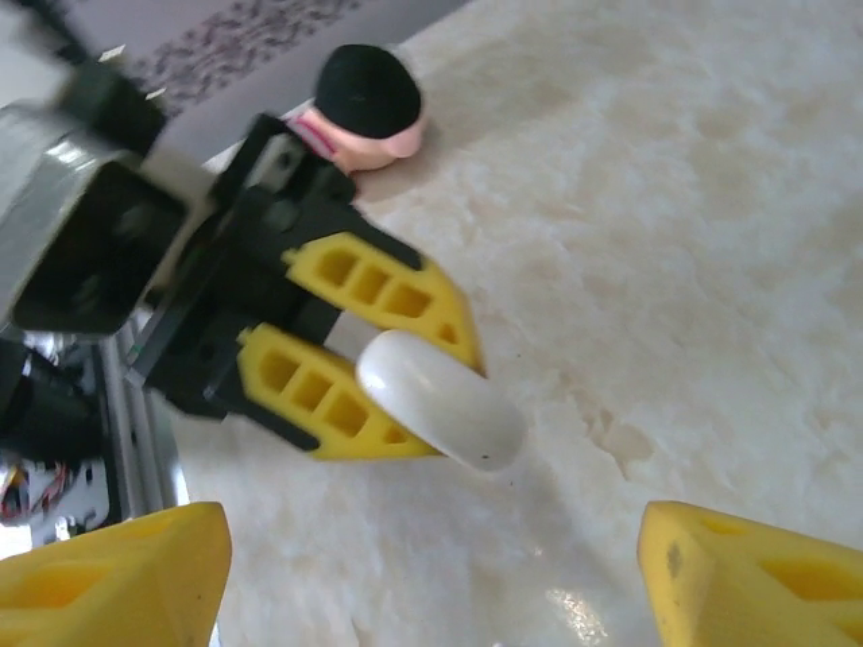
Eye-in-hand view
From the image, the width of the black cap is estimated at 9 centimetres.
